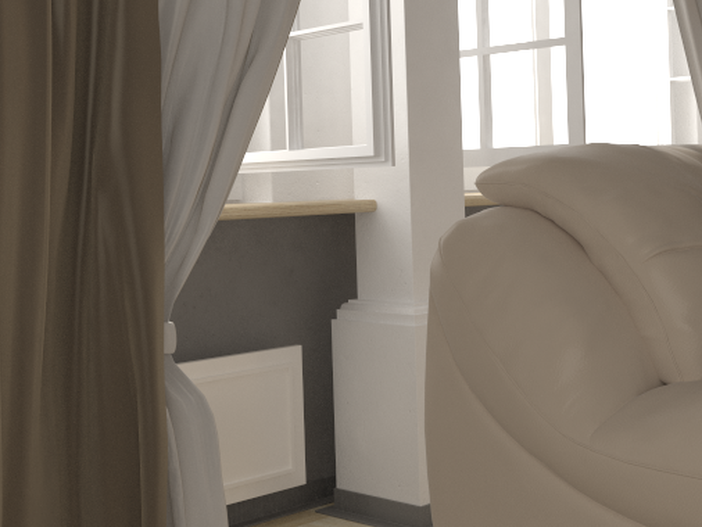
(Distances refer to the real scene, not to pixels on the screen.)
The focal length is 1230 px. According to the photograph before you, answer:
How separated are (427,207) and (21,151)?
139cm

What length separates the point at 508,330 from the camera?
184cm

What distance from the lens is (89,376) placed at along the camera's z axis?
6.62ft

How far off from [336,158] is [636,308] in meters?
1.14

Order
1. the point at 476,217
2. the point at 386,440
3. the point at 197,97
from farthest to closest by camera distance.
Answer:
1. the point at 386,440
2. the point at 197,97
3. the point at 476,217

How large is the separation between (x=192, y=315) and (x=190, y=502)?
918 mm

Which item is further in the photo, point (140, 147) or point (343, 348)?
point (343, 348)

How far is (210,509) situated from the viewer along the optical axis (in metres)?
2.17

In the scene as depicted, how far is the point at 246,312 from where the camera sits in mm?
3153

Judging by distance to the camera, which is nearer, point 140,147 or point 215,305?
point 140,147

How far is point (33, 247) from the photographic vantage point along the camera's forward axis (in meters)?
1.88

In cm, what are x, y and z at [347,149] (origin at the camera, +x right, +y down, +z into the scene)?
(-1, -26, 275)

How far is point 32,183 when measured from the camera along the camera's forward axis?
1.88 meters

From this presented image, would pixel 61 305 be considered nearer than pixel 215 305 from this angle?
Yes

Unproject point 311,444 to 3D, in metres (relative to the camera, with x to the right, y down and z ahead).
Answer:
(-0.10, 0.48, 3.31)

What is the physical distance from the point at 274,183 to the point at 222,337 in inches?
16.5

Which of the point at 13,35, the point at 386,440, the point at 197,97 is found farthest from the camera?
the point at 386,440

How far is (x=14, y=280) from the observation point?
6.12 feet

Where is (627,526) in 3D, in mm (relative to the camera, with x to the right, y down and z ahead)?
(379, 359, 1689)

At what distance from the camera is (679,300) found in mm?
1774

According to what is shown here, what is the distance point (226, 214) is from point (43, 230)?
0.92 metres

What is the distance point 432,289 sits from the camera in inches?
78.9

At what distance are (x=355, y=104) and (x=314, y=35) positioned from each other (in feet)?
1.07
